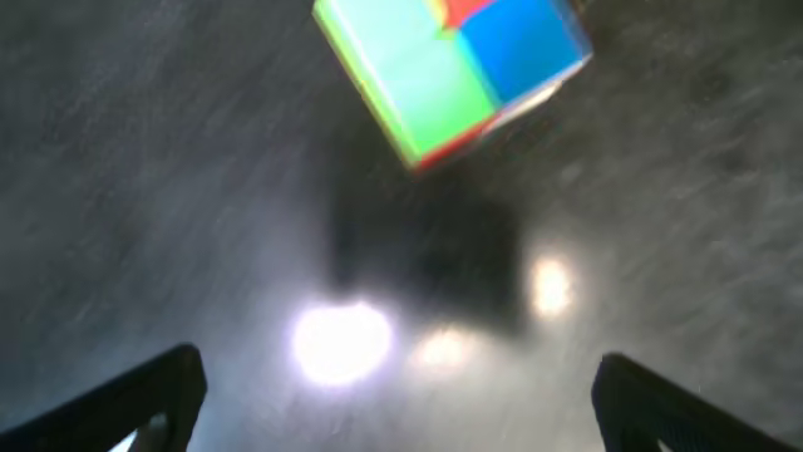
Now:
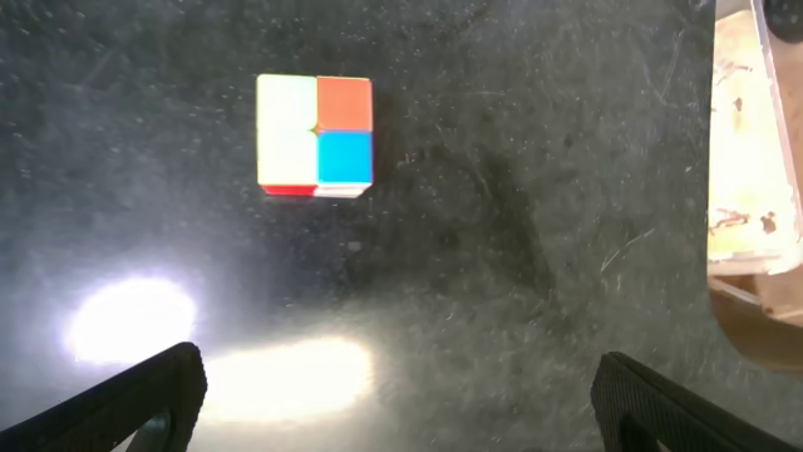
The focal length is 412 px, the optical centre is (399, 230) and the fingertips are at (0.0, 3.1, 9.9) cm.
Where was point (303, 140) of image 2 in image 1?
[437, 53]
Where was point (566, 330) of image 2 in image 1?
out of view
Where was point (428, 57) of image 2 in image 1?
out of view
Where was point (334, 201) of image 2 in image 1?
[514, 127]
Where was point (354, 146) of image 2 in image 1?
[531, 12]
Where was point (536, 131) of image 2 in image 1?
out of view
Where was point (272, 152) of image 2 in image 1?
[402, 96]
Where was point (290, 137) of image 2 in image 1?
[415, 59]
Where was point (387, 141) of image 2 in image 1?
out of view
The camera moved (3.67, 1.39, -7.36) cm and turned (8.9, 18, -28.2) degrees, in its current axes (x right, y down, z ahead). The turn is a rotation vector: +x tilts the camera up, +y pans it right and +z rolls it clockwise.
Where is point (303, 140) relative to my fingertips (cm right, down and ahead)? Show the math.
Match in image 1: (437, 53)
Lens distortion: small
Corrected for the turn = (437, 53) rotated by (-8.9, -18, 28.2) degrees = (373, 130)
Shift in x = 373 − 303 = 70 px
Pixels from centre = 373 − 399 = -26 px
Depth = (focal length × move right − pixels from centre × move ahead) / shift = (412 × 3.67 − (-26) × (-7.36)) / 70 = (1512.04 − 191.36) / 70 = 1320.68 / 70 = 18.9 cm
Right of the camera = (x − centre x) × depth / focal length = (303 − 399) × 18.9 / 412 = -4.4 cm
Down from the camera = (y − centre y) × depth / focal length = (140 − 230) × 18.9 / 412 = -4.1 cm
From the fingertips = (right, down, depth) − fingertips = (-4.4, -4.1, 18.9) − (0.0, 3.1, 9.9) = (-4.4, -7.2, 9.0) cm
Would the fingertips close on that exact spot? no
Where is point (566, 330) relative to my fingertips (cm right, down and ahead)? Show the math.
Match in image 1: out of view, so can't triangulate
Depth by eye ≈ 26.1 cm
Right of the camera = (x − centre x) × depth / focal length = (566 − 399) × 26.1 / 412 = 10.6 cm
Down from the camera = (y − centre y) × depth / focal length = (330 − 230) × 26.1 / 412 = 6.3 cm
From the fingertips = (right, down, depth) − fingertips = (10.6, 6.3, 26.1) − (0.0, 3.1, 9.9) = (10.6, 3.2, 16.2) cm
Would the fingertips close on that exact spot? no
